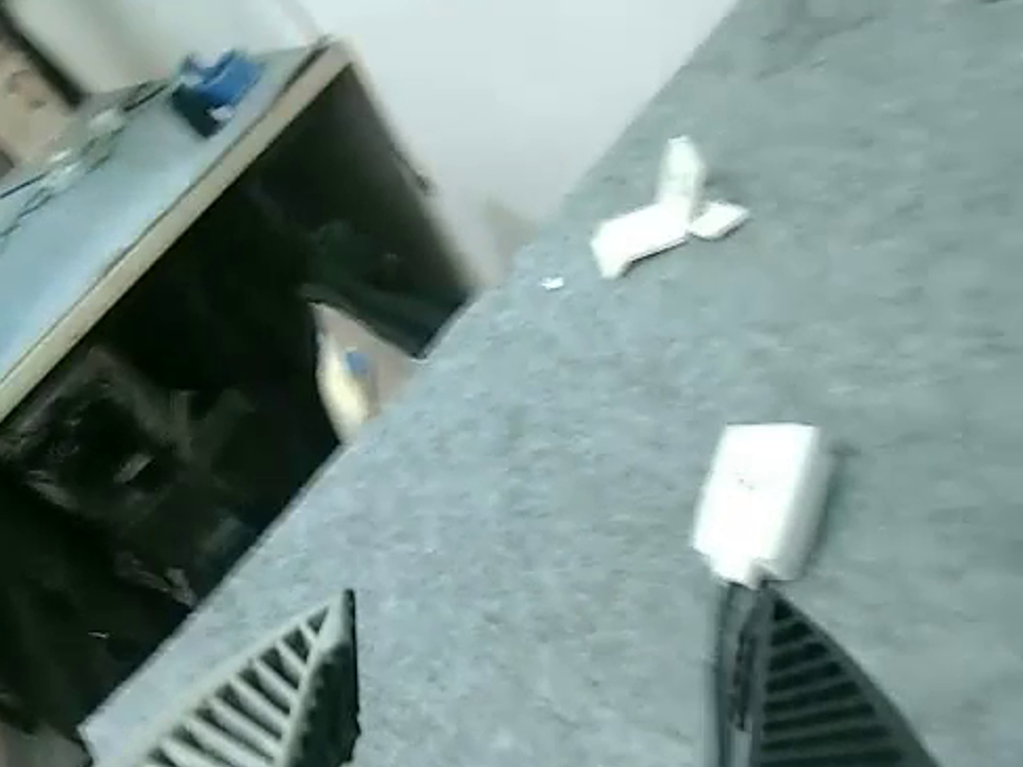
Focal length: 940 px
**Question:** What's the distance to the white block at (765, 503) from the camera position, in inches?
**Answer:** 11.3

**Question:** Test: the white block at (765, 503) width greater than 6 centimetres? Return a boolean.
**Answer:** false

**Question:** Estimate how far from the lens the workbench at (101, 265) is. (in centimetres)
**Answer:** 115.4

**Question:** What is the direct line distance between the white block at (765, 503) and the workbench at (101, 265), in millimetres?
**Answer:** 1042

